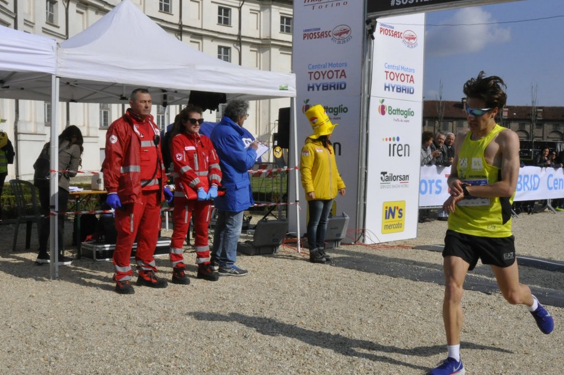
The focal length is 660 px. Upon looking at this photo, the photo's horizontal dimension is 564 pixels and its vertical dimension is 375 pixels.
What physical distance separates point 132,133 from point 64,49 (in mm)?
1572

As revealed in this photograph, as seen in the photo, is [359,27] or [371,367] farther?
[359,27]

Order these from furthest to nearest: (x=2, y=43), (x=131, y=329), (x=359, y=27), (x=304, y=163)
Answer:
(x=359, y=27)
(x=304, y=163)
(x=2, y=43)
(x=131, y=329)

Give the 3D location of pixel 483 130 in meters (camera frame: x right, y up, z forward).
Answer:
(1.47, 0.41, 4.79)

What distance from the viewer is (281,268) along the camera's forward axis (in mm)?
9064

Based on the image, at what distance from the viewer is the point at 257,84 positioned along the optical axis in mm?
9645

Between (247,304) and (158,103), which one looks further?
(158,103)

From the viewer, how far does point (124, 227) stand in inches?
285

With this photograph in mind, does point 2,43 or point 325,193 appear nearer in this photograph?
point 2,43

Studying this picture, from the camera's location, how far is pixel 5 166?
11.6m

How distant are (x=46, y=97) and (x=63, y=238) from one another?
4.02 m

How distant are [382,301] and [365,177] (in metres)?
4.47

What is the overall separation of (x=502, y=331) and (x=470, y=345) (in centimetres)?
62

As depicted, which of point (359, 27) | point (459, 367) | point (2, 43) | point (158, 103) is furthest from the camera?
point (158, 103)

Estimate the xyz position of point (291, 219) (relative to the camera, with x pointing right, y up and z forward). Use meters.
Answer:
(0.18, -0.57, 11.75)

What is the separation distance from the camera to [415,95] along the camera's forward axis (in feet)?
40.2

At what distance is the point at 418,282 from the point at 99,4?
128 ft

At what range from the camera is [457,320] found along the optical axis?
4582 mm

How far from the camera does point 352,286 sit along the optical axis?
797 centimetres

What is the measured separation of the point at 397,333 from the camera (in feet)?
19.3

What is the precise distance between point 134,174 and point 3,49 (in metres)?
2.06

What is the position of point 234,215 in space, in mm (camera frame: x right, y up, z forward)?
(-594, -353, 8237)

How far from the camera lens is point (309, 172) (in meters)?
9.25
